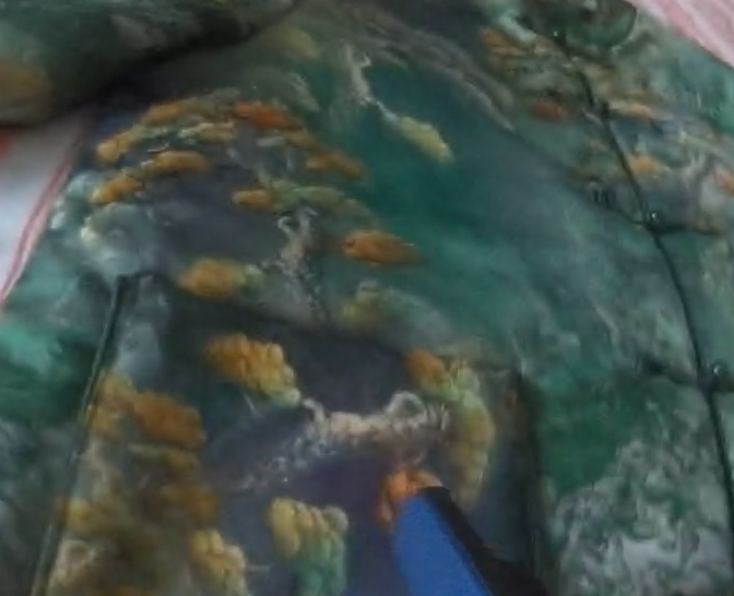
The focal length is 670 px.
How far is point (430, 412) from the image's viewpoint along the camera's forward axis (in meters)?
0.204

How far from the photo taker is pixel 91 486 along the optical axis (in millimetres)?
159

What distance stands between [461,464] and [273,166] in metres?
0.137

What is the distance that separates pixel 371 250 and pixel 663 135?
0.838 ft

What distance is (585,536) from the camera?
0.658ft

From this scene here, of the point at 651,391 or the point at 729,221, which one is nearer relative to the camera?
the point at 651,391

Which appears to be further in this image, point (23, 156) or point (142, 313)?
point (23, 156)

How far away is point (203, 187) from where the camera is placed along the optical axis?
237 mm

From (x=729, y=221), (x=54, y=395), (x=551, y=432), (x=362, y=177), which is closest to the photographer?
(x=54, y=395)

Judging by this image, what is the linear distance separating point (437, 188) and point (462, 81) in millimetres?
100

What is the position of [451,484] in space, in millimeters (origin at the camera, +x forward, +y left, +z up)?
(194, -27, -54)

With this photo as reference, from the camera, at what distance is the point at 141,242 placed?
21.0cm

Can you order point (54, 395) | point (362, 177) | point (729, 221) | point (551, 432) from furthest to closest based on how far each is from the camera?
point (729, 221)
point (362, 177)
point (551, 432)
point (54, 395)

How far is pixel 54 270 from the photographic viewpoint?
0.648 feet

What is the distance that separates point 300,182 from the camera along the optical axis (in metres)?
0.261

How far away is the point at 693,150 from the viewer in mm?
391

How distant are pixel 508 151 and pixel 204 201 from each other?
6.18 inches

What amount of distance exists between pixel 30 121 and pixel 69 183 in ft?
0.162

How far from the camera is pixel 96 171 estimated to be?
9.12 inches

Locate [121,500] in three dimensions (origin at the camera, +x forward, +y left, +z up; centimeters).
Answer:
(16.1, 6.2, -5.3)

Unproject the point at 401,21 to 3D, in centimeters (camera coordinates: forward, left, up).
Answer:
(37.5, -2.8, 16.0)

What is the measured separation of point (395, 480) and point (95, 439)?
0.085 m
